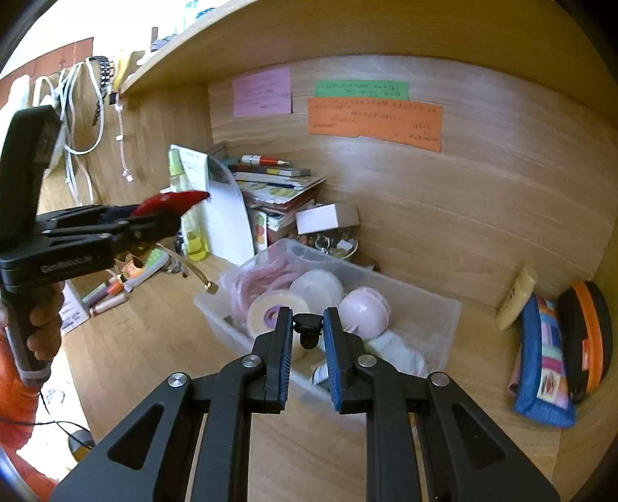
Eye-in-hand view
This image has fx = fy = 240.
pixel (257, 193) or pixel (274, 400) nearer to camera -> pixel (274, 400)
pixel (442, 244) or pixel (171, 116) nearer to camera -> pixel (442, 244)
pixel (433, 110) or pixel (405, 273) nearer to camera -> pixel (433, 110)
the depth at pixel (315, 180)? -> 14.5 in
